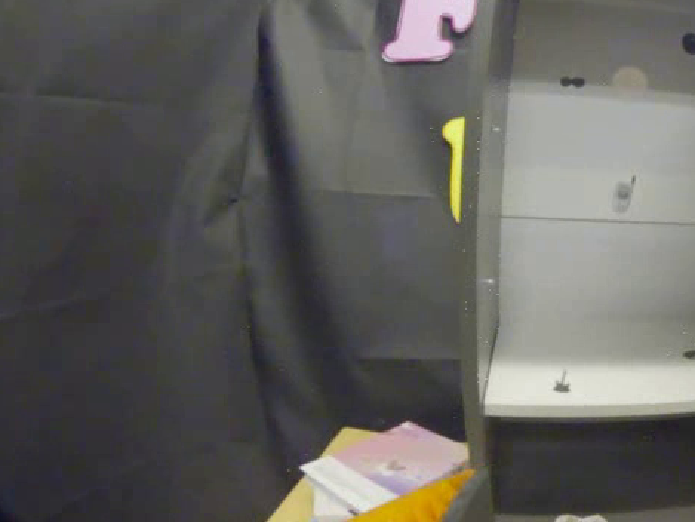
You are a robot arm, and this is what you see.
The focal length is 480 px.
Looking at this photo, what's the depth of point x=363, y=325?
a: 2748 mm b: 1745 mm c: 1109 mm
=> c
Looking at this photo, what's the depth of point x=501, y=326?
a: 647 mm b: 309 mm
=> a
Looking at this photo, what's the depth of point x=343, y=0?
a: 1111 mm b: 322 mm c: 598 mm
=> a
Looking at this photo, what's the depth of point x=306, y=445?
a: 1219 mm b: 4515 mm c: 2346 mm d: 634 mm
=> a
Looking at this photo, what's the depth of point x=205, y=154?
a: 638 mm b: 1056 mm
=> b
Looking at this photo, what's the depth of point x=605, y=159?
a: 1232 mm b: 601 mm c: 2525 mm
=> b
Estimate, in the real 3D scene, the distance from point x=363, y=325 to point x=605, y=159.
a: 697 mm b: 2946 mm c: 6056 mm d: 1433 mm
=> a
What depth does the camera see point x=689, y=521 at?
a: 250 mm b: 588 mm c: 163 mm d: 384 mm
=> d
